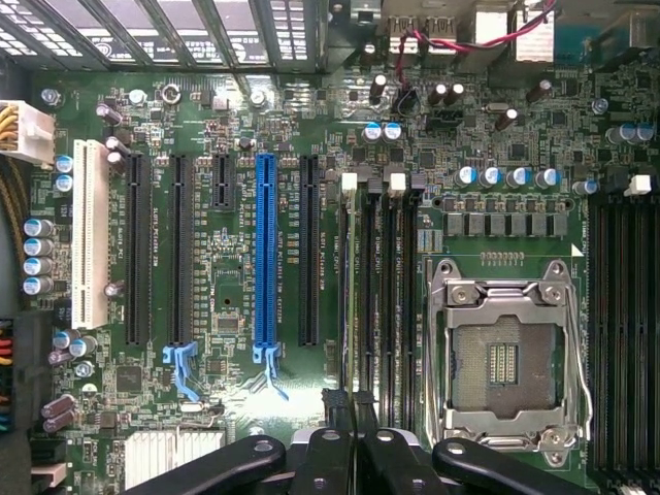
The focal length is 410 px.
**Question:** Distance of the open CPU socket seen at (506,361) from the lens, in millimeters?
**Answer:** It's roughly 198 mm from the lens.

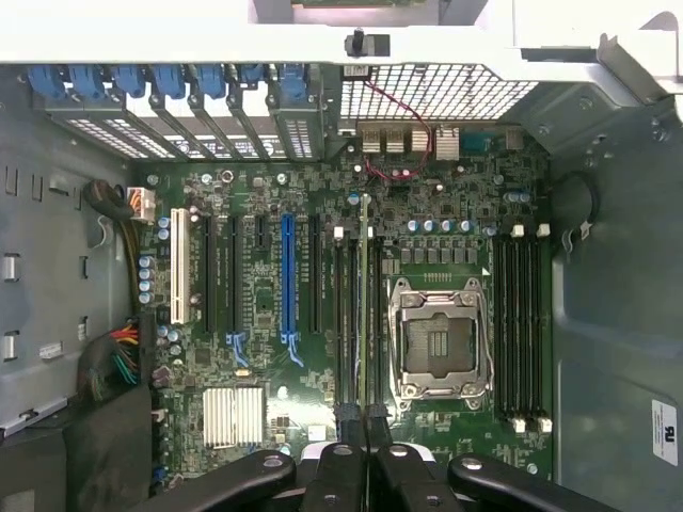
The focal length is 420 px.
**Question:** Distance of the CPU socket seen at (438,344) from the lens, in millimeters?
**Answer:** It's roughly 327 mm from the lens.

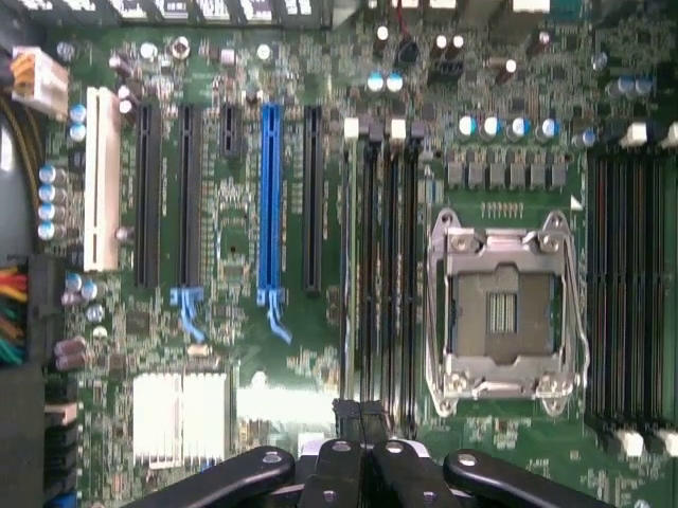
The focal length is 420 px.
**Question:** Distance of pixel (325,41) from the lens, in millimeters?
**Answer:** It's roughly 211 mm from the lens.

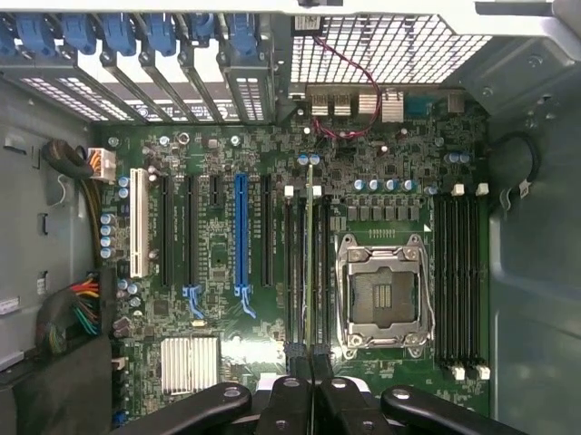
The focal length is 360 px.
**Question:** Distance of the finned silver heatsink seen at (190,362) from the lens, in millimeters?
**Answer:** It's roughly 284 mm from the lens.

